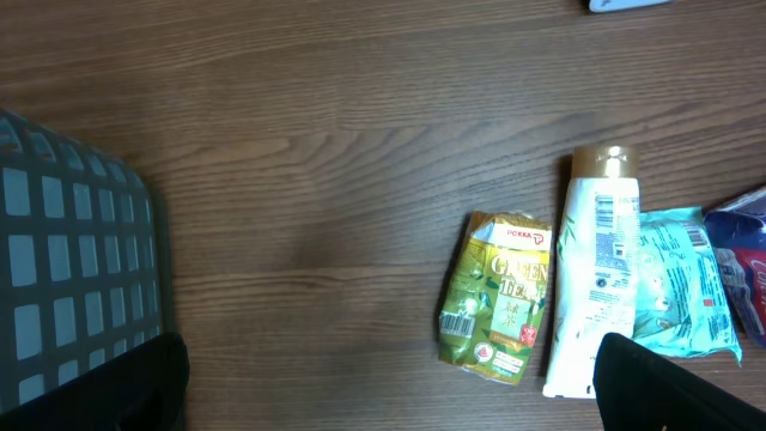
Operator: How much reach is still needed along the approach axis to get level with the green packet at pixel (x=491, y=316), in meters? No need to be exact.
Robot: 0.18 meters
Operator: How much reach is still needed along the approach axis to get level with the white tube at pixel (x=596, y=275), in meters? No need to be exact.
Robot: 0.19 meters
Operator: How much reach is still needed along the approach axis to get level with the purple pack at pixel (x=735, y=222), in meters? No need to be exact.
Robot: 0.20 meters
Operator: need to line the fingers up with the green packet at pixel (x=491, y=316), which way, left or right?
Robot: right
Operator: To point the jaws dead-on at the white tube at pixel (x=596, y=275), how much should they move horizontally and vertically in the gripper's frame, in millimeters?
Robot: 171 millimeters right, 107 millimeters down
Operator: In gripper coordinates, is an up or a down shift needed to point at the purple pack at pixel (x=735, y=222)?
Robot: down
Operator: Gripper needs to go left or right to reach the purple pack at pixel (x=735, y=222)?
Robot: right
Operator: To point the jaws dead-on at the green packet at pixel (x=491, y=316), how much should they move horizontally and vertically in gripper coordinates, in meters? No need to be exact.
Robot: 0.09 meters right, 0.14 meters down
